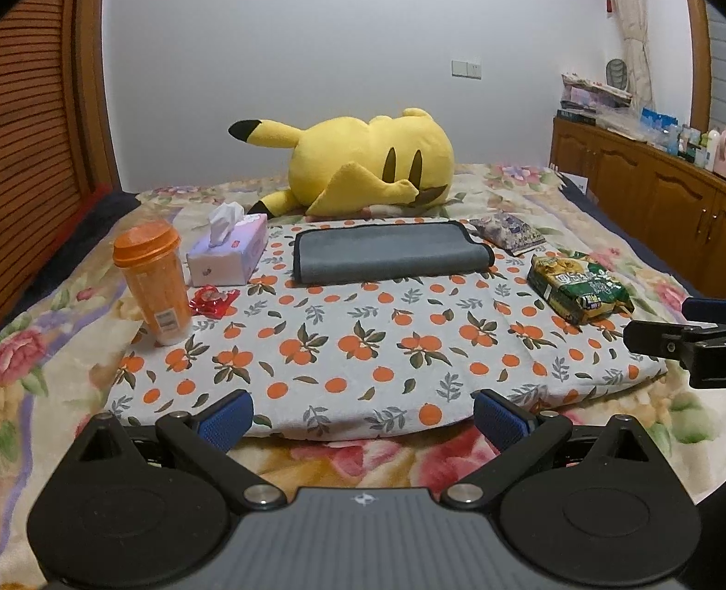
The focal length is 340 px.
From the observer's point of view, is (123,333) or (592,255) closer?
(123,333)

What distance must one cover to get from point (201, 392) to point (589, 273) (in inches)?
21.25

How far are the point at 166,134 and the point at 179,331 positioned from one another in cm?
167.4

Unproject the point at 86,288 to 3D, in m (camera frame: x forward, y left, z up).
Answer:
(0.472, 0.500, 0.020)

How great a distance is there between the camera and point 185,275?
50.4 centimetres

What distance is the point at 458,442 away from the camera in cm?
28.5

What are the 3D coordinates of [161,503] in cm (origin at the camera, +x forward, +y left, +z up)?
(4.8, 3.8, -3.9)

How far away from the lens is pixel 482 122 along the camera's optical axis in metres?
1.659

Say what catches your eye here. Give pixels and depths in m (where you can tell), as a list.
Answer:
- purple packet (508, 231): 0.578 m
- orange-print cloth (363, 344): 0.369 m
- yellow plush toy (363, 164)
- tissue box (229, 252): 0.451 m
- green snack bag (577, 289): 0.394 m
- red wrapper (213, 301): 0.422 m

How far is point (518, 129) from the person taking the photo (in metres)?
1.682

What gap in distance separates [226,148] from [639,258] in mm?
1814

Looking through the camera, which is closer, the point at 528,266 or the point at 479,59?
the point at 528,266

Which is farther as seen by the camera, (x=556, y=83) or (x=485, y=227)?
(x=556, y=83)

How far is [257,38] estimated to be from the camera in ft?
4.264

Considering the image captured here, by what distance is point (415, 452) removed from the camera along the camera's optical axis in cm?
27.8

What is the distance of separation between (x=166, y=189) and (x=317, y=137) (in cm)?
56.6

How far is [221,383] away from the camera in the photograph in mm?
316

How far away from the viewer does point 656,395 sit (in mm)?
306
